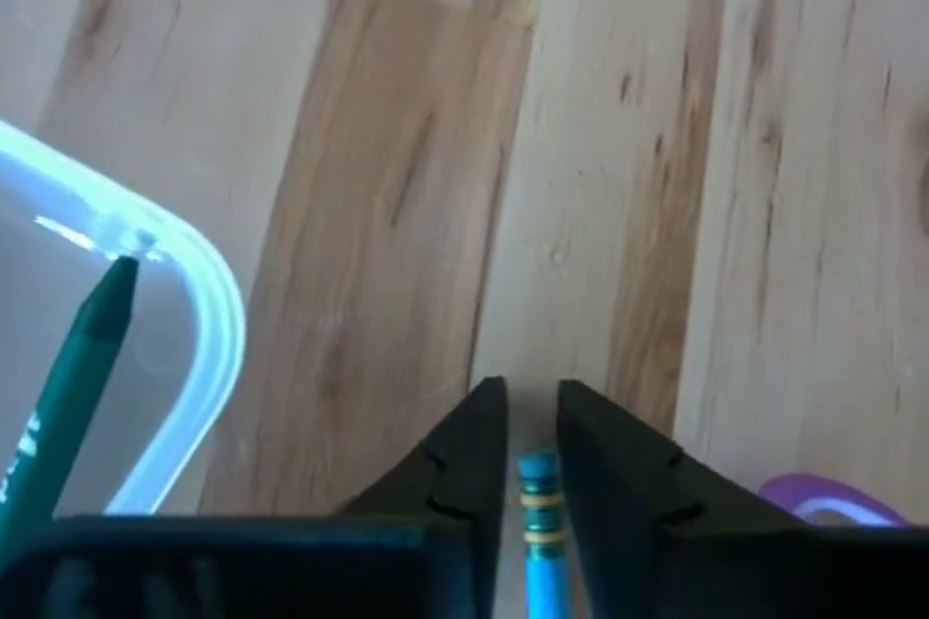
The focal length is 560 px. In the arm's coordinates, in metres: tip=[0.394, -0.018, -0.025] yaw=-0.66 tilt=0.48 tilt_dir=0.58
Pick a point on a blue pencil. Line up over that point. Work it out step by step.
Blue pencil: at (537, 514)
Where the gripper would land: (532, 409)
Error right in the picture ≈ 0.000 m
Error up in the picture ≈ -0.020 m
Picture right, in the arm's axes = (cos(yaw), sin(yaw)) = (cos(-0.66), sin(-0.66)) = (0.790, -0.613)
Picture up, in the arm's axes = (-sin(yaw), cos(yaw)) = (0.613, 0.790)
Move = error right * picture right + error up * picture up = 0.000 * (0.790, -0.613) + (-0.020) * (0.613, 0.790) = (-0.012, -0.016) m
Goal = tip + move = (0.394, -0.018) + (-0.012, -0.016) = (0.382, -0.034) m
Length of the move = sqrt((-0.012)^2 + (-0.016)^2) = 0.02000 m
Lined up to begin with (within 0.02 m)? 0.02000 >= 0.02, so no
